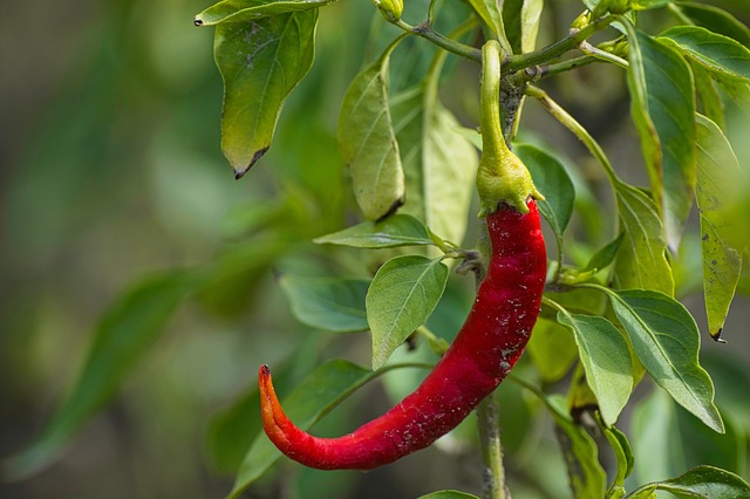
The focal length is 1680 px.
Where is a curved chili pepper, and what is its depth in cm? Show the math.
Position in the image: (476, 336)
Opposite edges: (363, 466), (532, 185)
Size in pixels = √((532 - 363)² + (466 - 185)²) = 328 px
True size ≈ 8.7 cm
Depth = focal length · true size / size in pixels = 1680 · 8.7 / 328 = 44.6 cm
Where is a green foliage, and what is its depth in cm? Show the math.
Position in the image: (372, 141)
Opposite edges: (367, 68), (379, 218)
Size in pixels = √((379 - 367)² + (218 - 68)²) = 150 px
True size ≈ 4.5 cm
Depth = focal length · true size / size in pixels = 1680 · 4.5 / 150 = 50.4 cm
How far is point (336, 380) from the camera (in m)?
0.521
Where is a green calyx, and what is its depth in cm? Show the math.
Position in the image: (496, 150)
Opposite edges: (486, 42), (505, 204)
Size in pixels = √((505 - 486)² + (204 - 42)²) = 163 px
True size ≈ 4.2 cm
Depth = focal length · true size / size in pixels = 1680 · 4.2 / 163 = 43.3 cm
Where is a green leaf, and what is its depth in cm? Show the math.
Position in the image: (665, 125)
Opposite edges: (646, 34), (679, 245)
Size in pixels = √((679 - 646)² + (245 - 34)²) = 214 px
True size ≈ 5.2 cm
Depth = focal length · true size / size in pixels = 1680 · 5.2 / 214 = 40.8 cm
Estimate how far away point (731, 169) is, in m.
0.441
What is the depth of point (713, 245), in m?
0.446
